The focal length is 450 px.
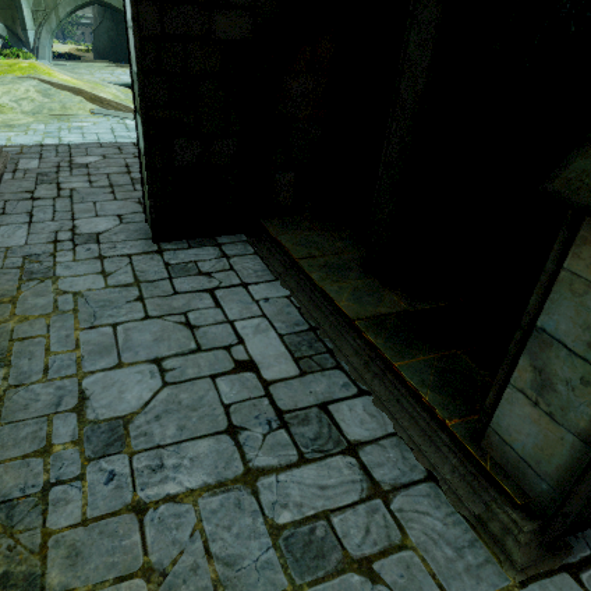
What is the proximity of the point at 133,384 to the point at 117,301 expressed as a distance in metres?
1.63

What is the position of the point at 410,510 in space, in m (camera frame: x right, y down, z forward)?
(0.88, 1.69, 3.53)

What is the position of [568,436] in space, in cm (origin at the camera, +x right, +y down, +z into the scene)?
(178, 94, 310)

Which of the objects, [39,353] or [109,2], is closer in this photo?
[39,353]

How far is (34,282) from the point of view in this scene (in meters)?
5.83

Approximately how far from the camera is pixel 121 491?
3363 millimetres

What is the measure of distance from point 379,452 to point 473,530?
2.91 ft

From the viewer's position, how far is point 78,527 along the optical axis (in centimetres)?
308

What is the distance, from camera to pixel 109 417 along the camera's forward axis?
398 centimetres

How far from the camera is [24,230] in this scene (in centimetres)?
718

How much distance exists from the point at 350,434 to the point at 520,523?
1417mm

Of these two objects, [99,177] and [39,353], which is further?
[99,177]

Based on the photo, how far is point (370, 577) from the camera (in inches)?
120

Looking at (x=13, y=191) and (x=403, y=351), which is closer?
(x=403, y=351)

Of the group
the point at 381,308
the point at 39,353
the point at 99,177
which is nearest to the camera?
the point at 39,353

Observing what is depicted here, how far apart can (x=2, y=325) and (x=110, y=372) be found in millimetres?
1683

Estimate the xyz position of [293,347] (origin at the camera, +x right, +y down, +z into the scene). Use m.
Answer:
(-0.05, 0.61, 5.13)

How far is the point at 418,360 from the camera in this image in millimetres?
4681

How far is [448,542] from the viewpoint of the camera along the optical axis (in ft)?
11.0

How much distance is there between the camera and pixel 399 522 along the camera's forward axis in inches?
135

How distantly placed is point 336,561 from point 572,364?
2.04 metres

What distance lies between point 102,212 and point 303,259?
421 cm

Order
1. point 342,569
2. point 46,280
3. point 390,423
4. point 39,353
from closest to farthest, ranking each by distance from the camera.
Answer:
point 342,569 → point 390,423 → point 39,353 → point 46,280
